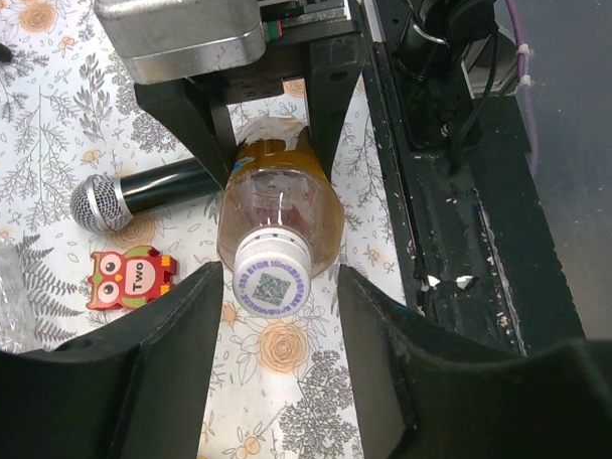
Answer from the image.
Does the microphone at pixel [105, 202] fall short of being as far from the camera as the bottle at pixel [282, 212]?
No
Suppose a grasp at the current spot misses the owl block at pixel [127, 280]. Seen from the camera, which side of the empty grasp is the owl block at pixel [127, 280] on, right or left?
Left
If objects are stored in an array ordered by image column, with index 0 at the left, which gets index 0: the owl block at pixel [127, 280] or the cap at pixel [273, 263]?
The owl block
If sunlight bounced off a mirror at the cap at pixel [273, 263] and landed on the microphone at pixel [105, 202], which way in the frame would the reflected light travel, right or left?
Left
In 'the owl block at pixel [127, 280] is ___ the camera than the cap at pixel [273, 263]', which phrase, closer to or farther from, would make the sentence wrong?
Closer to
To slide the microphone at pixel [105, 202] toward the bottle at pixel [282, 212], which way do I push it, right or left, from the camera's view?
Right
